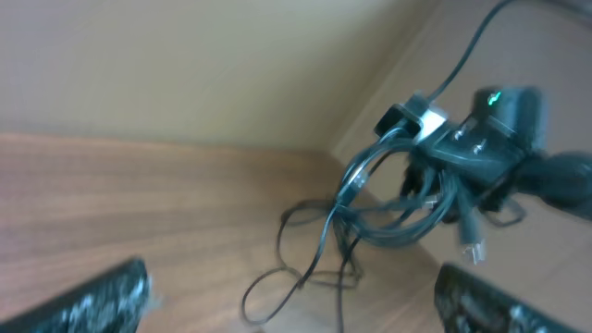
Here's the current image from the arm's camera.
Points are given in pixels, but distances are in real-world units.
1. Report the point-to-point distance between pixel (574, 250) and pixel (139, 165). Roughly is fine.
My estimate is 35 inches.
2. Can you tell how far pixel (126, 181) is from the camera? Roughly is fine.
About 18 inches.
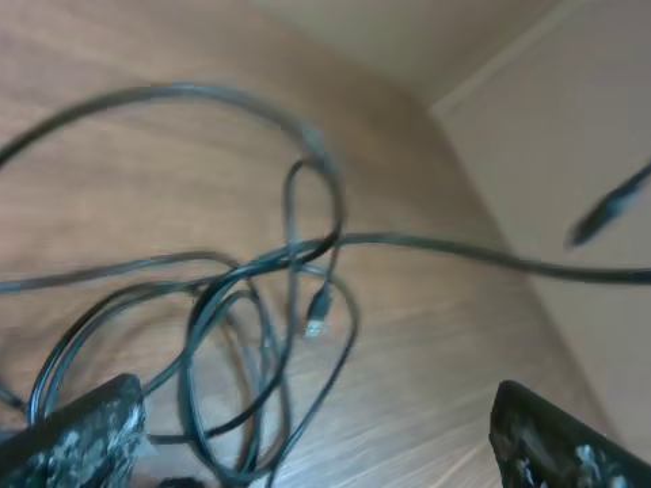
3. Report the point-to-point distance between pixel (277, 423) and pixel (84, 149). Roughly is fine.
My estimate is 8 inches.
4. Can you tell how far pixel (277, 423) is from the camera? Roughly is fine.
About 10 inches.
